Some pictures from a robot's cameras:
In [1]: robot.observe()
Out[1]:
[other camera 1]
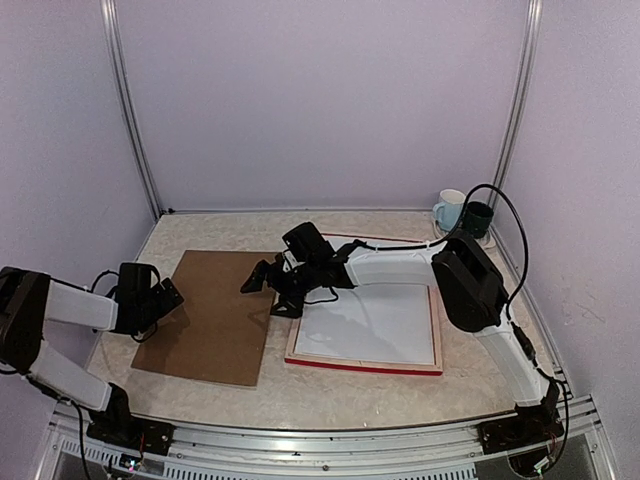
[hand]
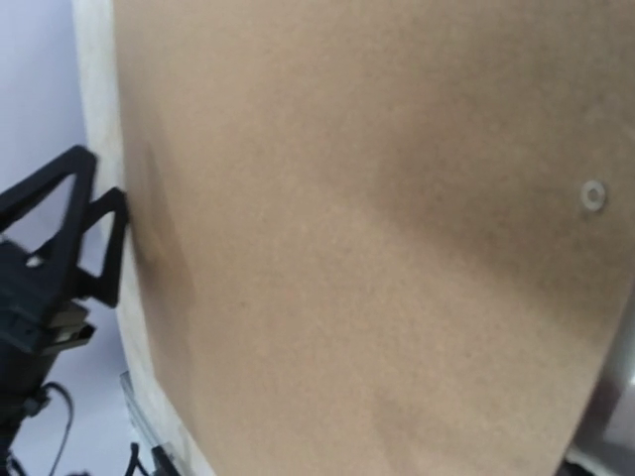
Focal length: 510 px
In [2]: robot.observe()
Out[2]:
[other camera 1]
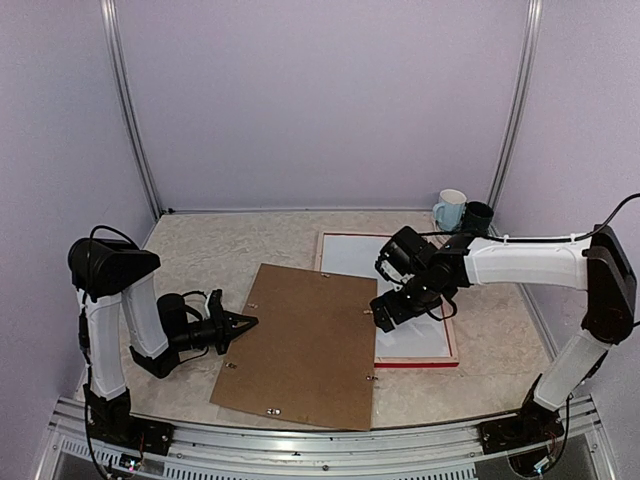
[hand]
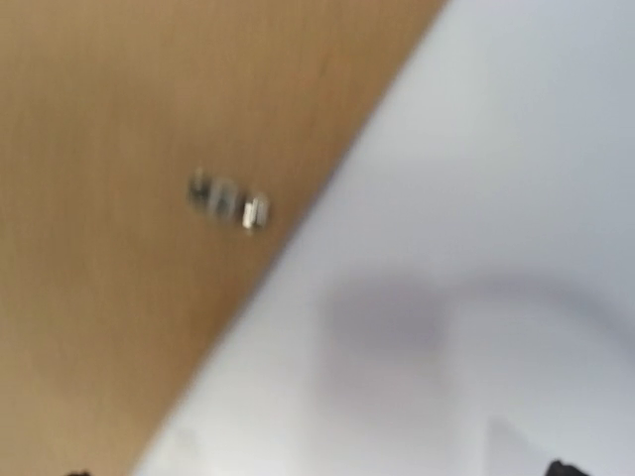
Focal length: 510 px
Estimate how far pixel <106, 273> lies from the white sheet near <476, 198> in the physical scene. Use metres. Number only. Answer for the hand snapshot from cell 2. 0.11
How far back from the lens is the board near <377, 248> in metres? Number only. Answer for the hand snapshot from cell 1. 0.14
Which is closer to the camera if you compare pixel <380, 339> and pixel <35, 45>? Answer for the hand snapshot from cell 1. pixel <380, 339>
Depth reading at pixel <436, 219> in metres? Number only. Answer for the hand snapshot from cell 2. 0.15
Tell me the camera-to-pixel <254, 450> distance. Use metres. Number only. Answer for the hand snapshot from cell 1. 0.25
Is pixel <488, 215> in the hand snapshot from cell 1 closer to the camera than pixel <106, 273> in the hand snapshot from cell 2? yes
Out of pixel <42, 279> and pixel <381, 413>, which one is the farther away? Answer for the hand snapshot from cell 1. pixel <42, 279>
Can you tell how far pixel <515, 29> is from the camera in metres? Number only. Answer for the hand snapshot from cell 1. 0.09
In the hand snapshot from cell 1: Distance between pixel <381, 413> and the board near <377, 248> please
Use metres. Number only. 0.05
